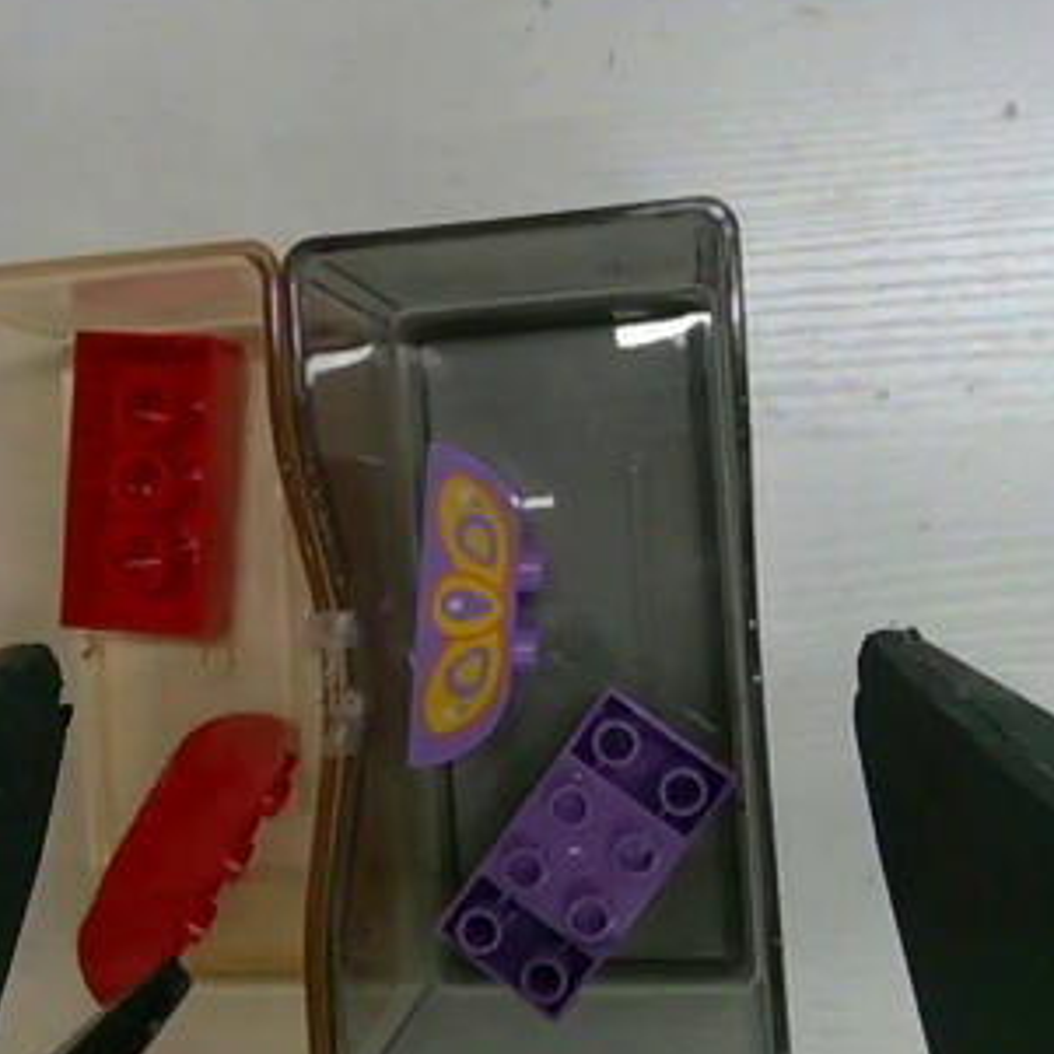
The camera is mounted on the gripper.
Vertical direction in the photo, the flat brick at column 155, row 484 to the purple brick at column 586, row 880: down.
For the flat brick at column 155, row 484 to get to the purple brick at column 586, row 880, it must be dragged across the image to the right.
